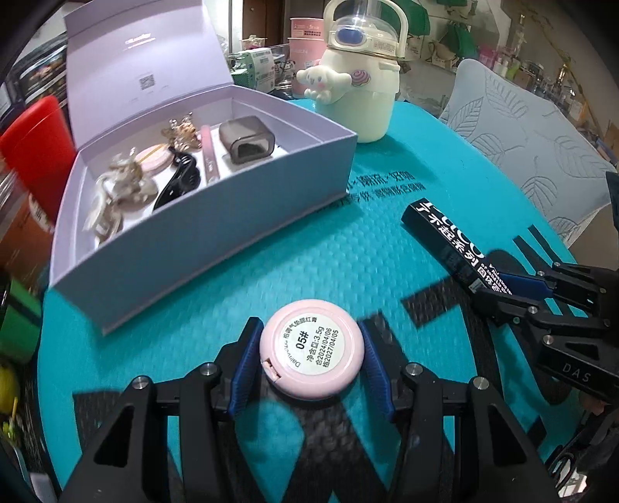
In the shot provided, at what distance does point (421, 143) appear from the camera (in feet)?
0.943

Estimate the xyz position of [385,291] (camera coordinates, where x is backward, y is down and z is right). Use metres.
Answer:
(-0.144, 0.019, 0.049)

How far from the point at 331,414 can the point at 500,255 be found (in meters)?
0.205

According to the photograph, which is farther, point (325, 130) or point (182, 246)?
point (325, 130)

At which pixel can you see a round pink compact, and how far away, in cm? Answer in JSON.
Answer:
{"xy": [312, 354], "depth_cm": 9.5}

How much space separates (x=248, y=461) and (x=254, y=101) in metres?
0.321

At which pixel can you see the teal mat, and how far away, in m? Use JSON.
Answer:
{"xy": [348, 252], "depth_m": 0.161}

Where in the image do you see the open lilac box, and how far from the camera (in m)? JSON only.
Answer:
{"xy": [201, 201], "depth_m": 0.110}

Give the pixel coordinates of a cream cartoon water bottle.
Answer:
[360,85]

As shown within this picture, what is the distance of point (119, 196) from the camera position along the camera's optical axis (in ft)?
0.512

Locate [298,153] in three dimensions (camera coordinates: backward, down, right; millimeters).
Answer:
(-131, -64, -6)

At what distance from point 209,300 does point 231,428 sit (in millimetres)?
75

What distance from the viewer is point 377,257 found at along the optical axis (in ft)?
0.525

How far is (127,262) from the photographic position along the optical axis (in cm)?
9.8

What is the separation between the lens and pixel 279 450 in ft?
0.290

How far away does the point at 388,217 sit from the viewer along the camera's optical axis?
185mm

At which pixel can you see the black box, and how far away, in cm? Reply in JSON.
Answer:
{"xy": [445, 236], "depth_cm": 15.2}

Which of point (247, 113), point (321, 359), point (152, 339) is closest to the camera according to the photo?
point (321, 359)

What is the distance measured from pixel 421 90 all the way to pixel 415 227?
2257 millimetres

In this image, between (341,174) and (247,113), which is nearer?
(341,174)

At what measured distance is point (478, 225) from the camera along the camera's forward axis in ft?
0.635

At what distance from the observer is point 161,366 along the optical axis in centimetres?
10.6
